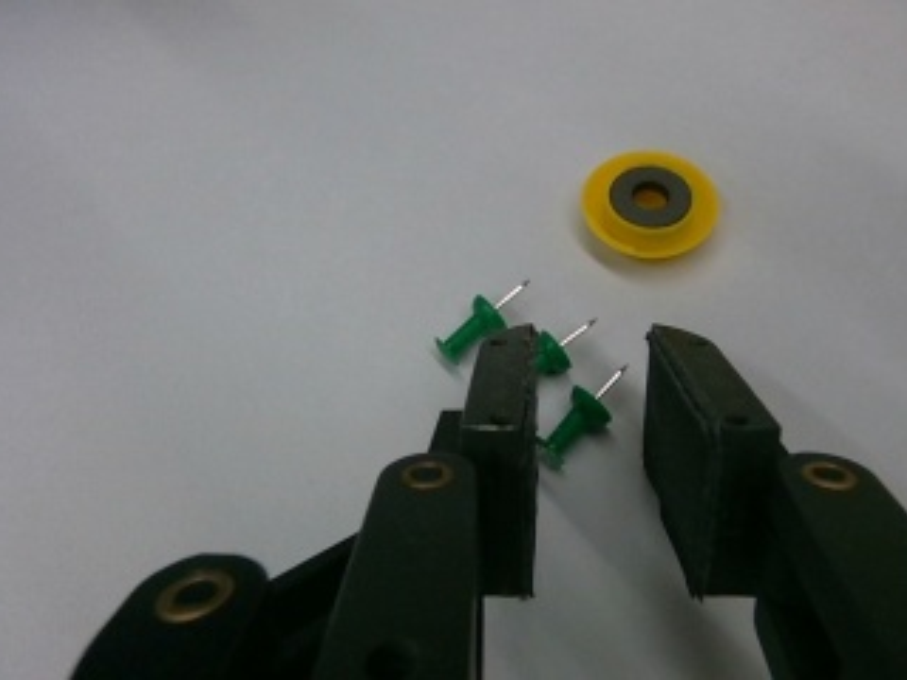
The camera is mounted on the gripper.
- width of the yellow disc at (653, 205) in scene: 0.029 m.
